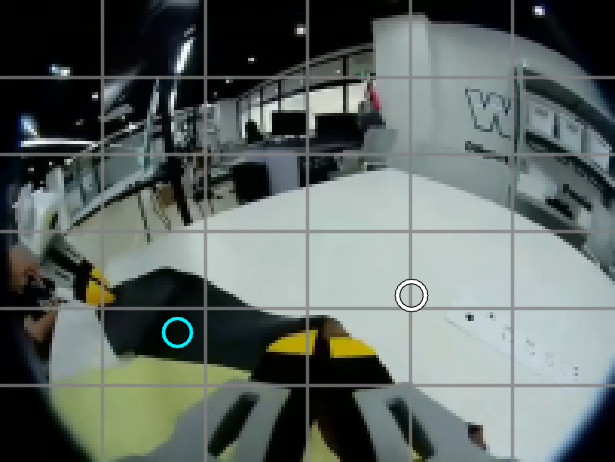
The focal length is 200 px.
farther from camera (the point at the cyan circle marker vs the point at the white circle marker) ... the point at the white circle marker
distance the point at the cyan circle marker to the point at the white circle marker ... 10.0 inches
